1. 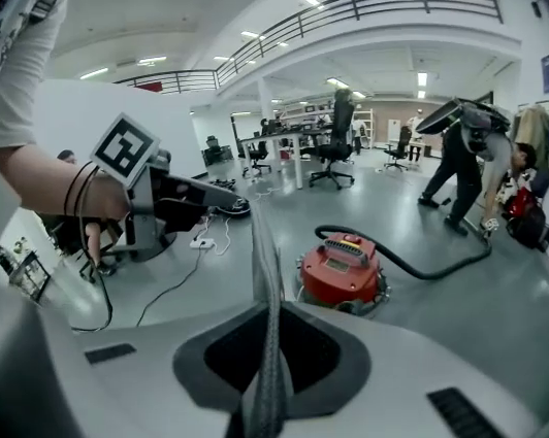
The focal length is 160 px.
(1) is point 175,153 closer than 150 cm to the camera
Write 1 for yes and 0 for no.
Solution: 0
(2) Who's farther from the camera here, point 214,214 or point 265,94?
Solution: Point 265,94.
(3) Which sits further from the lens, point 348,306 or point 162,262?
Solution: Point 162,262.
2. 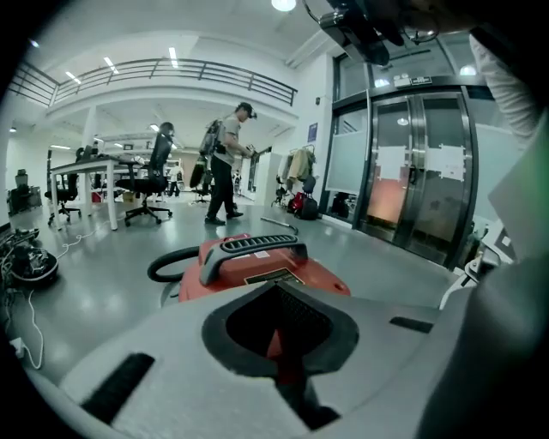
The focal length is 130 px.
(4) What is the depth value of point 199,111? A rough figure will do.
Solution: 263 cm.
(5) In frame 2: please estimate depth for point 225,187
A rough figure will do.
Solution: 160 cm.
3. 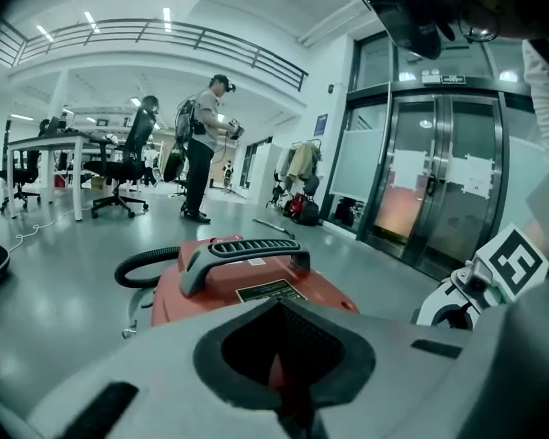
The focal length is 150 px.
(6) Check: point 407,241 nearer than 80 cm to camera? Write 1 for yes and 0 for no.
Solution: 0
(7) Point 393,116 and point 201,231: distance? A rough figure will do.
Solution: 320 cm.
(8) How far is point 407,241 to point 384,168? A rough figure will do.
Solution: 116 cm.
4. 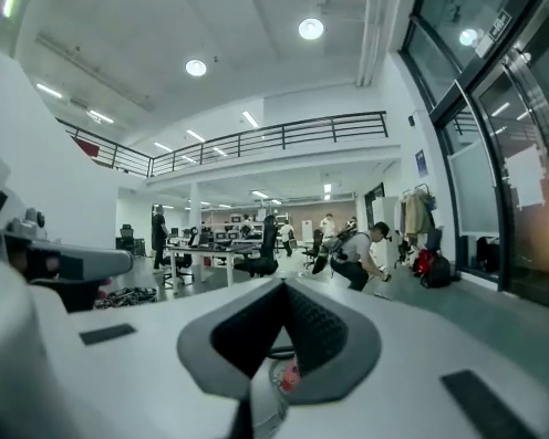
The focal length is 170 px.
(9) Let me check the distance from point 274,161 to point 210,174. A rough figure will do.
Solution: 194 cm.
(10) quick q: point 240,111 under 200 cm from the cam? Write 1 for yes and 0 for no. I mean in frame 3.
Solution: 0
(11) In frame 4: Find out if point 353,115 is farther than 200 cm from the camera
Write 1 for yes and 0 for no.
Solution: 1
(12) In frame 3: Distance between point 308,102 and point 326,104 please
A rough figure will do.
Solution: 76 cm.
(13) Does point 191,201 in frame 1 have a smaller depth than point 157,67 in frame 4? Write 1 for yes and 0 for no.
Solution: 1
